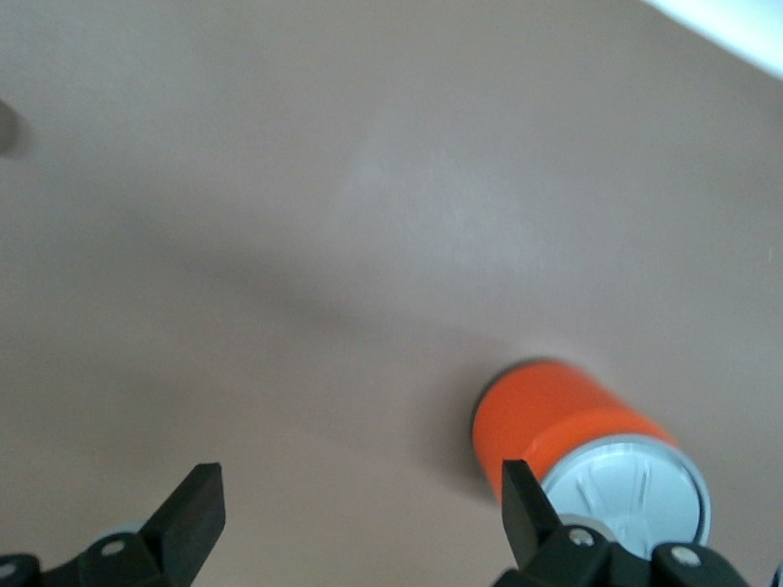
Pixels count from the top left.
- estimated width of the grey pull-tab lid at (634,483) (cm): 9.1
- the grey pull-tab lid at (634,483) depth from viewpoint (cm): 41.3
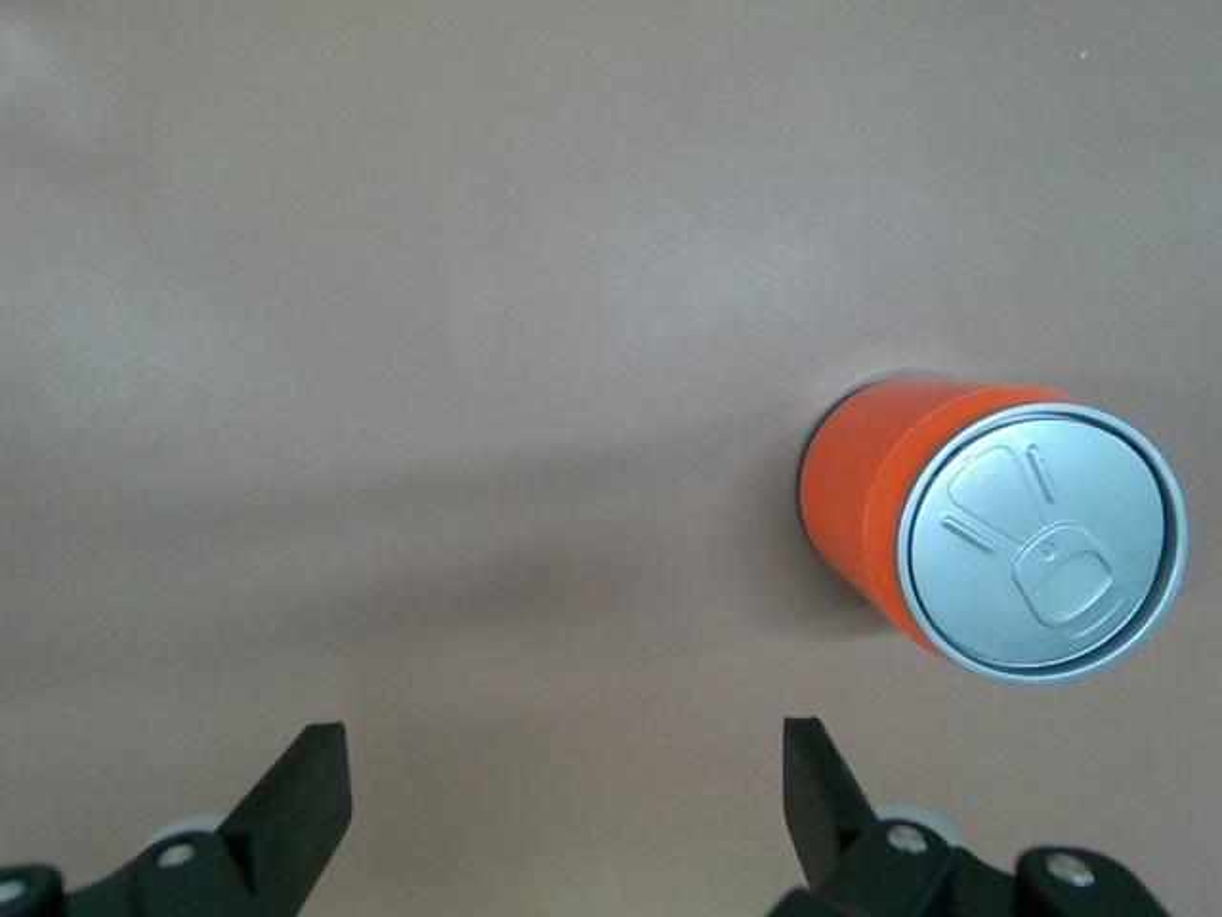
- the grey pull-tab lid at (1041,549) depth from viewpoint (cm): 42.0
